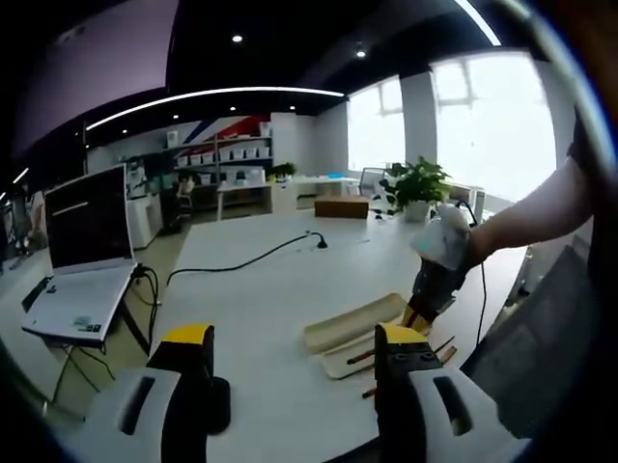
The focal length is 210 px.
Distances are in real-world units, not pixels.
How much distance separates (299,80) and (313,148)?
8.602ft

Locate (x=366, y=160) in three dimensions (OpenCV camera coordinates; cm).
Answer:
(142.5, -167.5, 428.4)

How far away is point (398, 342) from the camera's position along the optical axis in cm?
8.4

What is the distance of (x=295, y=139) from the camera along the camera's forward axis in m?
6.028

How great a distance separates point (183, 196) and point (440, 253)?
5.619 metres

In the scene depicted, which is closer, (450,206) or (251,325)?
(450,206)

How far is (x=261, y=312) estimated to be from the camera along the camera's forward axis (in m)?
0.422

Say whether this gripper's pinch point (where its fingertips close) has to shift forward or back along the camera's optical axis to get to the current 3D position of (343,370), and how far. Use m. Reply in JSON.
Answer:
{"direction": "forward", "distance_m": 0.146}

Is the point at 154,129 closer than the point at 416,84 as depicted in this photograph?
No

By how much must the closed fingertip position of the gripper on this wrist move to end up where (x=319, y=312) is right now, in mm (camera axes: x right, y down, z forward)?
(36, 117, 292)

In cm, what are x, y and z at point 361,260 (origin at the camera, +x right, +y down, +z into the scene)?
(18.4, 8.5, 62.8)

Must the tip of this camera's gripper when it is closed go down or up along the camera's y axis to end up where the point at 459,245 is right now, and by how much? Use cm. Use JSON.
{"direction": "up", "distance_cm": 3.7}

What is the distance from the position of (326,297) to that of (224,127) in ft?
20.685

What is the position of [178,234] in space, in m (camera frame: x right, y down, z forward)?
(-2.646, 0.012, 3.736)

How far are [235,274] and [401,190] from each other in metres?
0.942

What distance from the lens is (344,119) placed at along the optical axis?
473.9cm

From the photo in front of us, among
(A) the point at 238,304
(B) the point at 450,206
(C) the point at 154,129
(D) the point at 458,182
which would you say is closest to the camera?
(B) the point at 450,206

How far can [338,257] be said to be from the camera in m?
0.663

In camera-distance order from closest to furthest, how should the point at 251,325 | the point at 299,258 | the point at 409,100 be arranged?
the point at 251,325
the point at 299,258
the point at 409,100

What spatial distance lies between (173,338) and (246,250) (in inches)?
26.88

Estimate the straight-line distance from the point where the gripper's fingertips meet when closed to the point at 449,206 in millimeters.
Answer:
217

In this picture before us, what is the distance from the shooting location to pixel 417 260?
0.596 metres

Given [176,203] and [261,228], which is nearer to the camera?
[261,228]

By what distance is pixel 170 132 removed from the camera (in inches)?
181.23

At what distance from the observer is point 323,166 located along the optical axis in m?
6.130

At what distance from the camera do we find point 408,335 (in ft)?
0.293

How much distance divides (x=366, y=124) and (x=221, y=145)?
410.9cm
